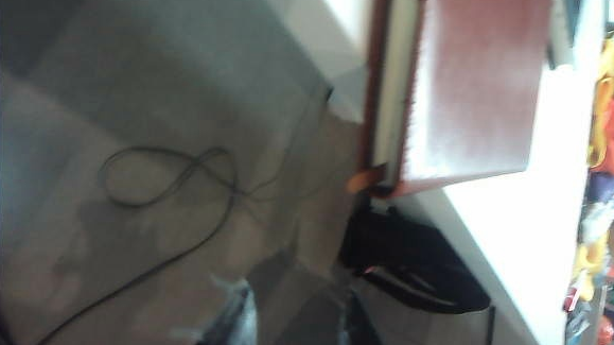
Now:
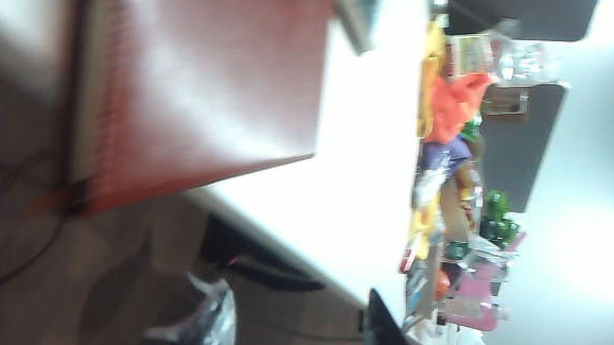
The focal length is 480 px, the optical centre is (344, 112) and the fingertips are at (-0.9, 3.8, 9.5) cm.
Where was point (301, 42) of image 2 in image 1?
[530, 47]
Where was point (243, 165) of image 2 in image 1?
[483, 170]
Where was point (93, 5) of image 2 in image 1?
out of view
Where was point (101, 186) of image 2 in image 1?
[402, 171]
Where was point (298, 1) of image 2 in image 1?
[530, 6]
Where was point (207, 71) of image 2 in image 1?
[470, 70]
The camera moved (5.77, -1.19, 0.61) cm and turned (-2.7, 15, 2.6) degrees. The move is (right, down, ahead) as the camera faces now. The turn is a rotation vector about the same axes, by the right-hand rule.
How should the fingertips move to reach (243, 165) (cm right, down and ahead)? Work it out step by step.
Same point in image 1: (483, 170)
Lens distortion: small
With the camera's turn undone = (483, 170) rotated by (2.7, -15, -2.6) degrees = (355, 142)
Parallax in x = 355 - 243 = 112 px
Pixels from centre = 355 - 344 = 11 px
Depth = (focal length * move right - pixels from centre * move ahead) / parallax = (480 * 5.77 - 11 * 0.61) / 112 = (2769.6 - 6.71) / 112 = 2762.89 / 112 = 24.7 cm
Right of the camera = (x - centre x) * depth / focal length = (243 - 344) * 24.7 / 480 = -5.2 cm
Down from the camera = (y - centre y) * depth / focal length = (165 - 112) * 24.7 / 480 = 2.7 cm
Offset = (right, down, depth) - fingertips = (-5.2, 2.7, 24.7) - (-0.9, 3.8, 9.5) = (-4.3, -1.1, 15.2) cm
If I closed now, would that point be between the fingertips? no
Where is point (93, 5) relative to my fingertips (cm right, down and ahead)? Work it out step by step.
Same point in image 1: out of view, so can't triangulate
Depth: about 16.6 cm
Right of the camera = (x - centre x) * depth / focal length = (93 - 344) * 16.6 / 480 = -8.7 cm
Down from the camera = (y - centre y) * depth / focal length = (5 - 112) * 16.6 / 480 = -3.7 cm
Offset = (right, down, depth) - fingertips = (-8.7, -3.7, 16.6) - (-0.9, 3.8, 9.5) = (-7.8, -7.5, 7.1) cm
If I closed now, would that point be between the fingertips? no
